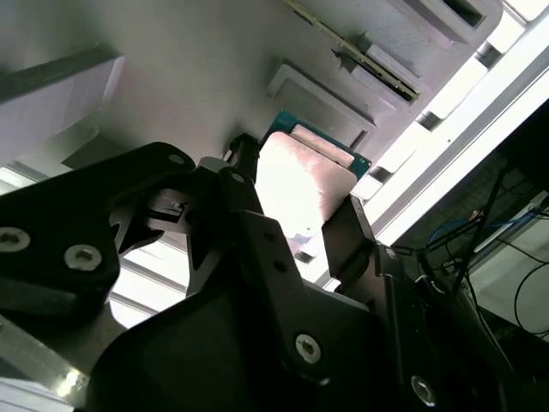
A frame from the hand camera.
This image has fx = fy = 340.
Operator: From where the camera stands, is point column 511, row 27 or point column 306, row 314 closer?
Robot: point column 306, row 314
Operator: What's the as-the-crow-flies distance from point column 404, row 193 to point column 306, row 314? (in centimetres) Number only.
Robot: 16.0
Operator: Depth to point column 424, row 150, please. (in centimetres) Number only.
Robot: 19.5
